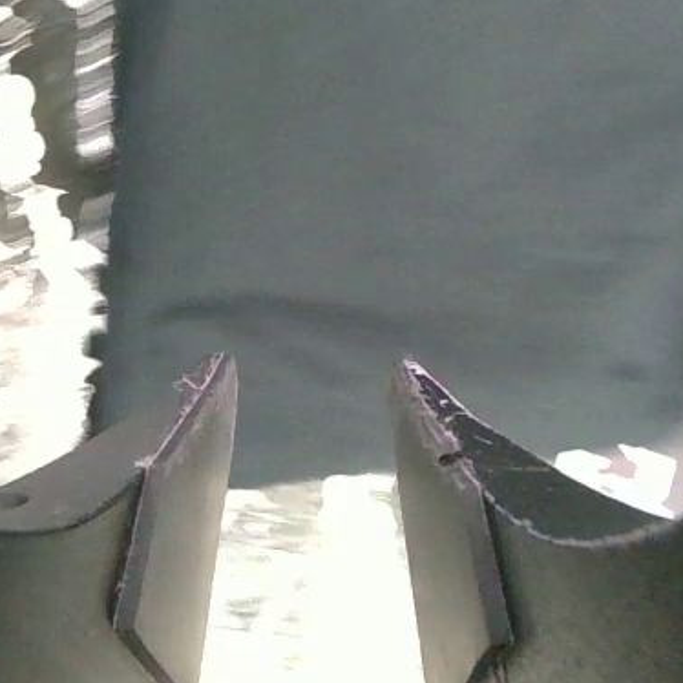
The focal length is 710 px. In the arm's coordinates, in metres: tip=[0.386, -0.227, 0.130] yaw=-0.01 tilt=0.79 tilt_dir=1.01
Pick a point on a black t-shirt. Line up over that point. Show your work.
Black t-shirt: pixel (428, 132)
Where the gripper would land: (161, 274)
Gap right in the image ≈ 0.107 m
Gap up in the image ≈ 0.049 m
Image right, in the arm's axes = (cos(yaw), sin(yaw)) = (cos(-0.01), sin(-0.01)) = (1.000, -0.010)
Image up, in the arm's axes = (-sin(yaw), cos(yaw)) = (0.010, 1.000)
Move = gap right · image right + gap up · image up = 0.107 · (1.000, -0.010) + 0.049 · (0.010, 1.000) = (0.107, 0.048) m
New position = tip + move = (0.386, -0.227) + (0.107, 0.048) = (0.493, -0.179) m
Distance to move = √(0.107² + 0.048²) = 0.117 m
Lined up to begin with (within 0.02 m)? 0.117 ≥ 0.02, so no
